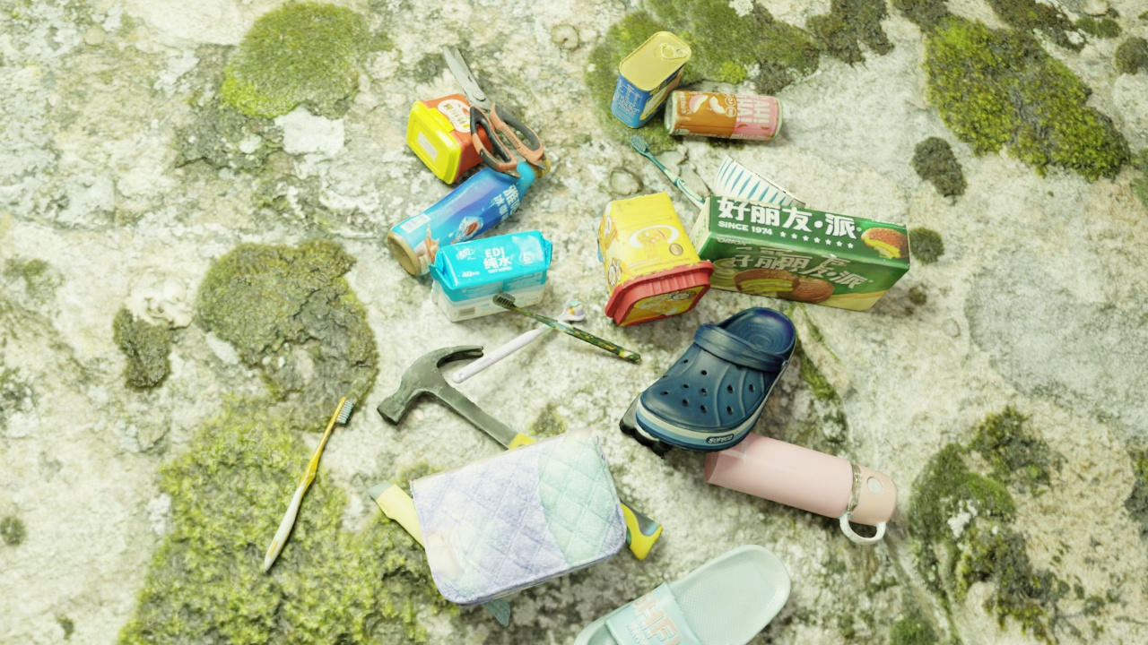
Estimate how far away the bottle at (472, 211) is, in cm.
98.0
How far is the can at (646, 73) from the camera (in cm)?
107.9
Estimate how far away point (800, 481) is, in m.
0.851
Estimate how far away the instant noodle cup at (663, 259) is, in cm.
94.5
